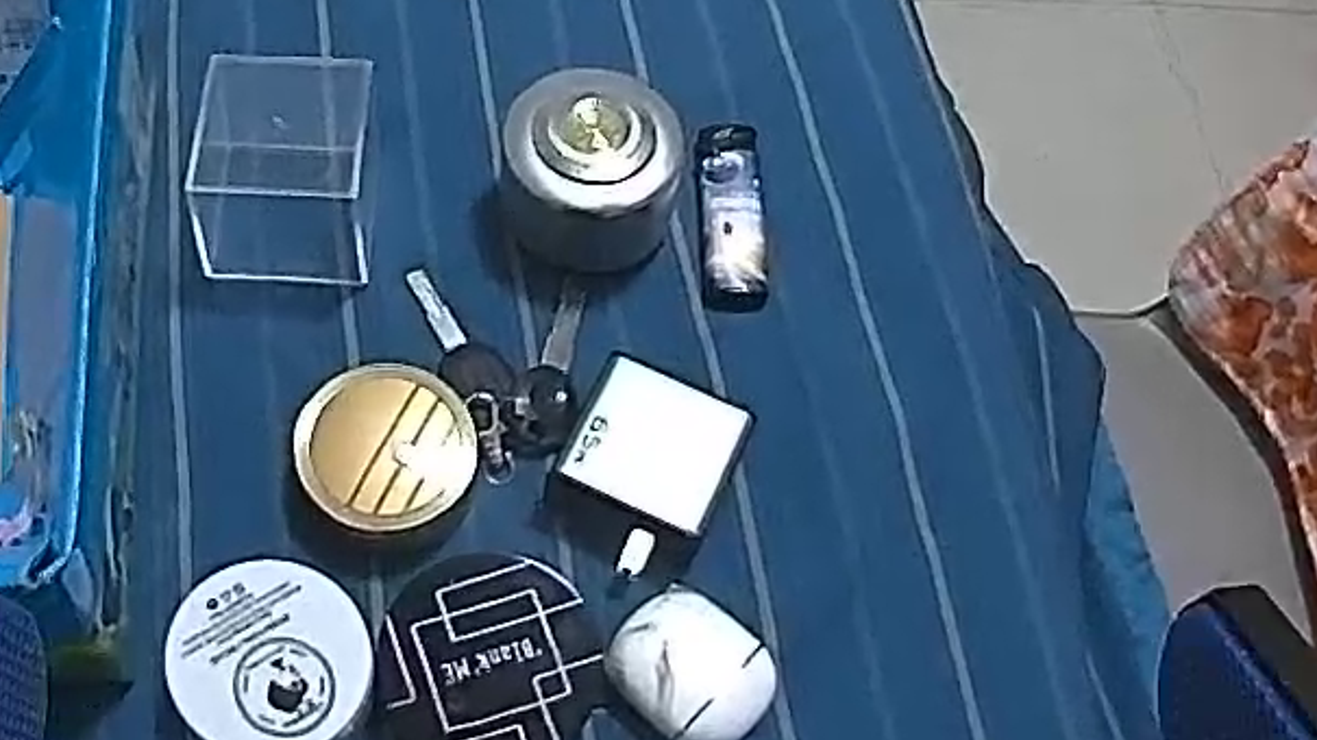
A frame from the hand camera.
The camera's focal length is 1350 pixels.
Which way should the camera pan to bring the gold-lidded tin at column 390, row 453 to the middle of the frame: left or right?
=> Left.
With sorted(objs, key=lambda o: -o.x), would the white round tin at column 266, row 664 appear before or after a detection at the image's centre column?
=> After.
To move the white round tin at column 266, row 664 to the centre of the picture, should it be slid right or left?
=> Right.
